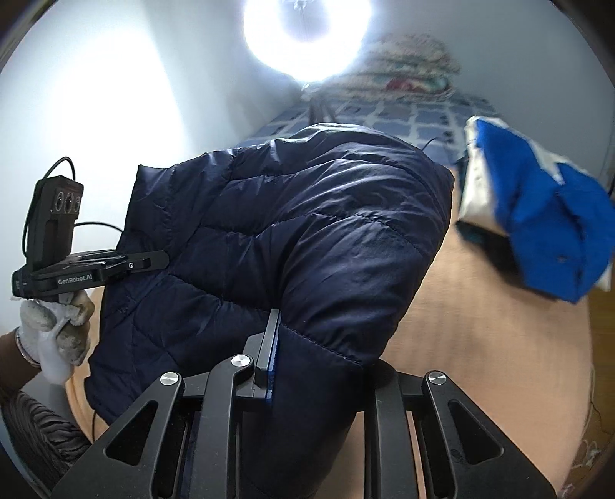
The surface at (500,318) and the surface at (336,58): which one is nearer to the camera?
The surface at (500,318) is nearer.
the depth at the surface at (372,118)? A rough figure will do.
Close to 71 cm.
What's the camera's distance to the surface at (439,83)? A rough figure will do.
Roughly 58 cm.
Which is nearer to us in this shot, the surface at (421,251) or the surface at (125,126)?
The nearer one is the surface at (421,251).
